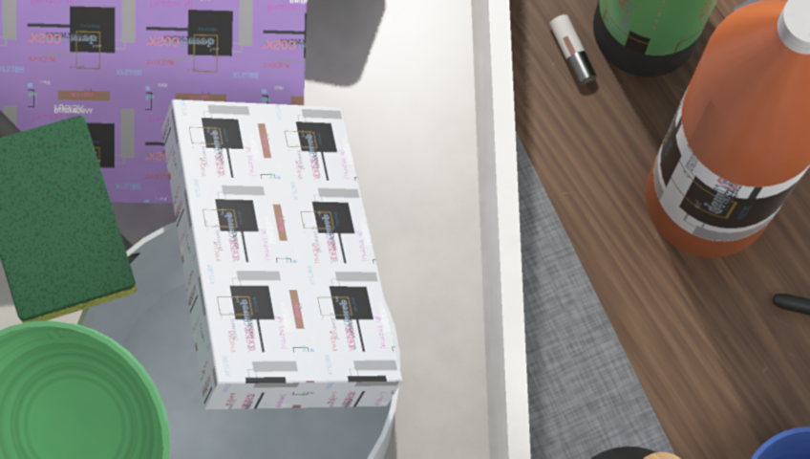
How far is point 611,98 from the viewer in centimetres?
127.3

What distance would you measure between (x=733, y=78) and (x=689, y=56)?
0.885ft

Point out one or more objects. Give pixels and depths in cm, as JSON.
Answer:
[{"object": "battery", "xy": [573, 50], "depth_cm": 126.8}, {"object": "sponge", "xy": [58, 224], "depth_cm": 108.1}]

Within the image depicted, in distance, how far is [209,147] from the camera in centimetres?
108.7

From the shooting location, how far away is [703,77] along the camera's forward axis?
3.381ft

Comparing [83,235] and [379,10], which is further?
[379,10]

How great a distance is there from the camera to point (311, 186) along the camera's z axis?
3.592ft

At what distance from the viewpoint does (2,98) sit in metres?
1.156

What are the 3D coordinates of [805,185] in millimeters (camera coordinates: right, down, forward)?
(277, -31, 1257)

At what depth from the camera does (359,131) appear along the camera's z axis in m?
1.260

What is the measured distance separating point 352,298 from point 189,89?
20.1cm

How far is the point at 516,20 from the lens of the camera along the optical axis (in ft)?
4.228

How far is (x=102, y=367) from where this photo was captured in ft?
3.481

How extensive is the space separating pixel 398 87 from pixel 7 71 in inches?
10.80

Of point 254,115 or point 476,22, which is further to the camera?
point 476,22

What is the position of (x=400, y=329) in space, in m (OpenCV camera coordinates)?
(-0.003, 0.067, 1.220)

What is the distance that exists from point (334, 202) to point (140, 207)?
203mm
